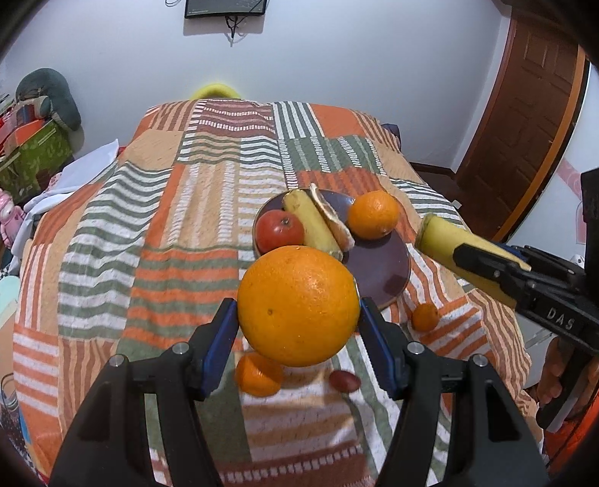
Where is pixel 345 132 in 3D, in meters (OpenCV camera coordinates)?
(0.107, -0.258, 0.497)

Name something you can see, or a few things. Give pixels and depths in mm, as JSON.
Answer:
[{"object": "orange", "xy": [373, 214], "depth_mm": 265}, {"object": "tomato", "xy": [280, 231], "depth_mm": 222}, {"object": "blanket", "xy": [154, 233], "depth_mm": 239}, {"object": "plate", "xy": [383, 275], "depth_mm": 264}]

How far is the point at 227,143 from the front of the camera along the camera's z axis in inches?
16.22

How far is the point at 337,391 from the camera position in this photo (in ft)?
0.558

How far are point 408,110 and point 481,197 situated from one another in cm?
99.8

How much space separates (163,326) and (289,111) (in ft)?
1.853

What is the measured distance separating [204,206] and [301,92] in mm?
1207

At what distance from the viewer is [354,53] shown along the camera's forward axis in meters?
1.011

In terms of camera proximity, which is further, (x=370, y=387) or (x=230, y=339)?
(x=370, y=387)

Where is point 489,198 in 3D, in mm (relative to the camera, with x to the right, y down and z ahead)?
(1615, -379, 1477)

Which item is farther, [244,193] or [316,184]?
[316,184]

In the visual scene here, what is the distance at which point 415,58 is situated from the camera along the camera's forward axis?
1047mm

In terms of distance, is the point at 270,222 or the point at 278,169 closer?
the point at 270,222

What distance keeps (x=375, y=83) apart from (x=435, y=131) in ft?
2.468

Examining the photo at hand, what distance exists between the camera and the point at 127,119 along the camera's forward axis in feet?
3.069

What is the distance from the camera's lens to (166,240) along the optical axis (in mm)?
239

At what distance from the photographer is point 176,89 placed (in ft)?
3.078

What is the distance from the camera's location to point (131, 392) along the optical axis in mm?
52
